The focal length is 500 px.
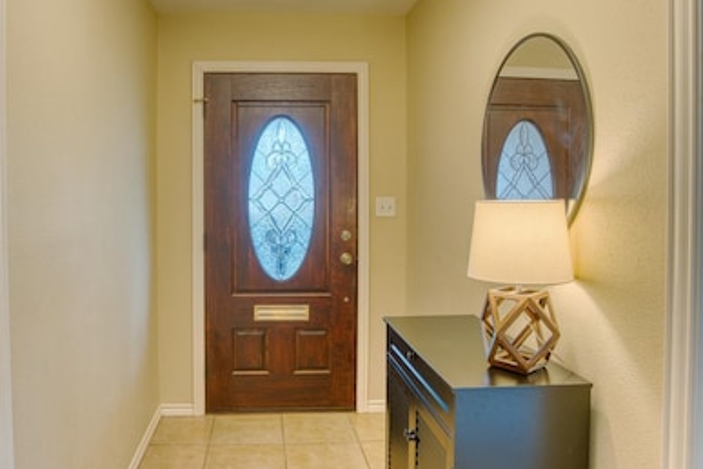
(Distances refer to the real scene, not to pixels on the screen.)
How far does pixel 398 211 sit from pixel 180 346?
5.23 feet

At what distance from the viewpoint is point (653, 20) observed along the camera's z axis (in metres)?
1.26

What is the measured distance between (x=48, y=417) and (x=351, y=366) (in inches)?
79.0

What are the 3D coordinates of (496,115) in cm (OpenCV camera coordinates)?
(55, -47, 203)

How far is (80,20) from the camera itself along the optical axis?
1.62 m

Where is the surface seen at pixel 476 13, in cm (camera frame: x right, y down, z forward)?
(52, -95, 219)

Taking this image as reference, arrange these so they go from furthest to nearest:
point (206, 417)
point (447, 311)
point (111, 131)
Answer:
point (206, 417) > point (447, 311) > point (111, 131)

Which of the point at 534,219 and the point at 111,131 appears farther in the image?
the point at 111,131

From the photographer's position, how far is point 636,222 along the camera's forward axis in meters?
1.34

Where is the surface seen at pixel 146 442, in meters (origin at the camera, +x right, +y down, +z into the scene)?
(-1.12, 1.13, 2.63)

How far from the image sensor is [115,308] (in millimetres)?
2081

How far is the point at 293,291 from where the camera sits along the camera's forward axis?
308 centimetres

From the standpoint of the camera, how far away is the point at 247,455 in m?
2.62

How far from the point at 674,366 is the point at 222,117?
2.45m

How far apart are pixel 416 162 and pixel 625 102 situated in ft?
5.43

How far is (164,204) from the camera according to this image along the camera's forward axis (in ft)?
9.58

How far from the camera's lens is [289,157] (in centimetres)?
302

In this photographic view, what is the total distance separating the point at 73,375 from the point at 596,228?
1.69 m

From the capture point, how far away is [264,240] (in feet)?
9.95

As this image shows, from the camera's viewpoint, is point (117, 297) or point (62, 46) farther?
point (117, 297)

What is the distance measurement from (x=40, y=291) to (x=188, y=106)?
1817mm

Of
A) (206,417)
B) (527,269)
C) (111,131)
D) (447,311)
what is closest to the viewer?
(527,269)

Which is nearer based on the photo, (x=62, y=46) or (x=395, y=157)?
(x=62, y=46)
